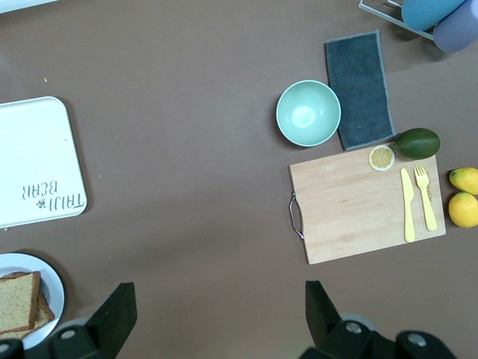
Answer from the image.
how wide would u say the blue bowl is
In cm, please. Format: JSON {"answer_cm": 13.4}
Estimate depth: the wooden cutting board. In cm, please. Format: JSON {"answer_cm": 65.3}
